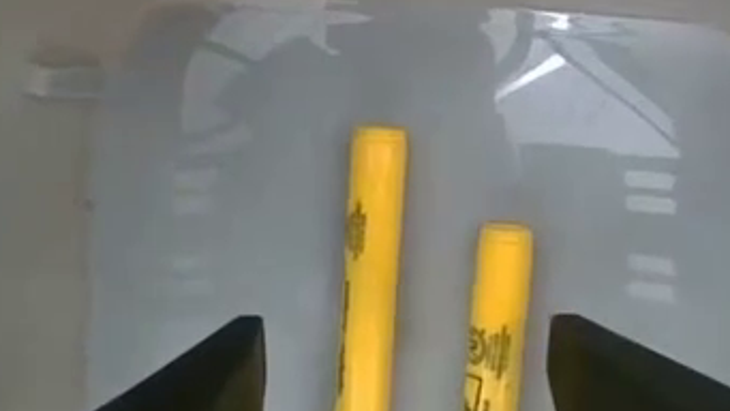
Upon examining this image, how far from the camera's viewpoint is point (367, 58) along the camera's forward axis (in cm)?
11.7

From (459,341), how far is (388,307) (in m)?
0.016

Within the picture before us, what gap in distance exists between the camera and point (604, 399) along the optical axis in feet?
0.287

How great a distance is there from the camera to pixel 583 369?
9.3 cm

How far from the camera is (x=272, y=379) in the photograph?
0.127m

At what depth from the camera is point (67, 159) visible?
117mm

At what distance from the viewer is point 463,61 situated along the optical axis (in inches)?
4.59

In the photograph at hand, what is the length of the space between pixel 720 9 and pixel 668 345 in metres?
0.057

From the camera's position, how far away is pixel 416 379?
12.6cm

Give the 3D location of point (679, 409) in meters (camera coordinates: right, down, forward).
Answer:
(0.033, 0.022, 0.073)

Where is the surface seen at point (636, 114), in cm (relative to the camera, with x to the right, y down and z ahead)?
(4.5, -1.5, 11.7)

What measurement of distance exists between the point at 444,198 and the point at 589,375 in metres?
0.041

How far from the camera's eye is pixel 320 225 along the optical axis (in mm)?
122

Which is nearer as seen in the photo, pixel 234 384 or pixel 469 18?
pixel 234 384

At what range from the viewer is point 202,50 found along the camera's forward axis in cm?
11.8

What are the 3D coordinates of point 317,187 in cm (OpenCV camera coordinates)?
(-0.8, -0.3, 12.1)

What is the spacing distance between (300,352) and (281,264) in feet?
0.055

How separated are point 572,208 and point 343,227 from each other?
40 millimetres

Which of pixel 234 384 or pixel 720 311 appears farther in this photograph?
pixel 720 311
